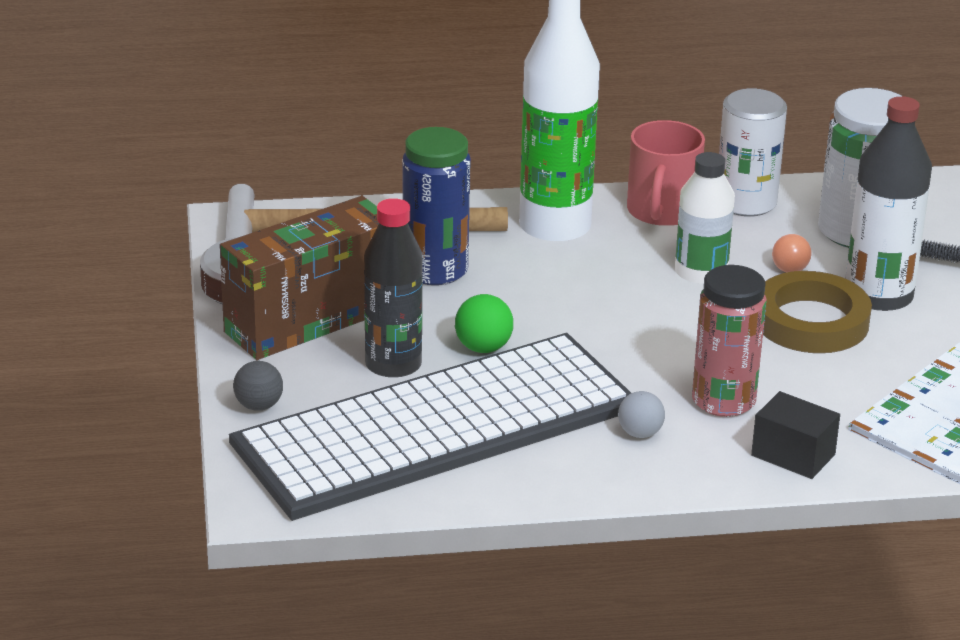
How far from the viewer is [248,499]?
6.790ft

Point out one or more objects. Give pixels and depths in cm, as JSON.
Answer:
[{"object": "jar", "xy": [439, 200], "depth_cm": 231.1}, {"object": "ball", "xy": [484, 323], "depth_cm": 223.4}]

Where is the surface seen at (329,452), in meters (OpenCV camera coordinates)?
(-0.134, 0.118, 2.107)

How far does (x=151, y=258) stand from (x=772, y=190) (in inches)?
57.51

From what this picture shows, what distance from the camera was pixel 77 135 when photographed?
13.206 ft

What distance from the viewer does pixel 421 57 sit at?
4298 mm

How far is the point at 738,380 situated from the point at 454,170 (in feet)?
1.177

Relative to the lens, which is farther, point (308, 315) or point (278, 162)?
point (278, 162)

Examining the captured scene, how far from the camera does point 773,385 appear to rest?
7.328 feet

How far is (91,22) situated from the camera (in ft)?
14.413

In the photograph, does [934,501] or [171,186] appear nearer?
[934,501]

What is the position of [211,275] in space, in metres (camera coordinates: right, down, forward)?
(-0.264, -0.044, 2.320)

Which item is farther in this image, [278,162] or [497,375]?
[278,162]

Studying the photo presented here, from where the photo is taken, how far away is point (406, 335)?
2211 mm

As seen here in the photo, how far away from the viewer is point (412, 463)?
2.094 m

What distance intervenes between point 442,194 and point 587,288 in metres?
0.183

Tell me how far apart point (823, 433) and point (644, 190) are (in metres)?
0.460

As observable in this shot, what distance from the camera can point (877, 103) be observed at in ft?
7.873
